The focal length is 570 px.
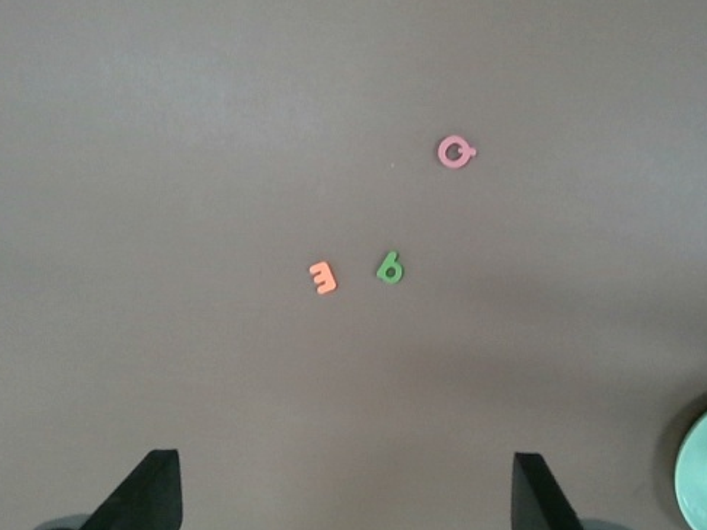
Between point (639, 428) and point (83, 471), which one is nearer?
point (639, 428)

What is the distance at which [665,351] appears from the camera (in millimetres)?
606

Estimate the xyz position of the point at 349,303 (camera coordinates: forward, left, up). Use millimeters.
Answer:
(621, 3, -42)

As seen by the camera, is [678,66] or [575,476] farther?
[575,476]

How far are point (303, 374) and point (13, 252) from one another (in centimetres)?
34.6

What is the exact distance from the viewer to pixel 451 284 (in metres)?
0.610

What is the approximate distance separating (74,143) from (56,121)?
2.9 cm

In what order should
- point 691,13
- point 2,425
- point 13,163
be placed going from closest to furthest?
point 691,13, point 13,163, point 2,425

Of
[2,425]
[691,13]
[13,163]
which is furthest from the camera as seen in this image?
[2,425]

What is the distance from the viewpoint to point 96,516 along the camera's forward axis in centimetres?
11.8

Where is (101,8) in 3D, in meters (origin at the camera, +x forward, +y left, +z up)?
(0.591, 0.259, 0.264)

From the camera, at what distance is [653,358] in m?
0.608

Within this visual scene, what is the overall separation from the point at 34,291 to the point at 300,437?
33.9 centimetres

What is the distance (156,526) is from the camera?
5.37 inches

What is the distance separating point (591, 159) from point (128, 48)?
49.6cm

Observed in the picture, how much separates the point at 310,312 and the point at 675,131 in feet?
1.418

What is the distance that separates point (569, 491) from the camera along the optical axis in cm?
63.7

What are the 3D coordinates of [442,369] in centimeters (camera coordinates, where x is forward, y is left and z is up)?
(62.5, -10.0, -11.6)

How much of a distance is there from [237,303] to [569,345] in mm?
370

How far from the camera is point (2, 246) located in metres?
0.636

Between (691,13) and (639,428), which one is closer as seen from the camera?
(691,13)

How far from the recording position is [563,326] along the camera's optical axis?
0.609 metres

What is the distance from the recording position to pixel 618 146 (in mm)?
578
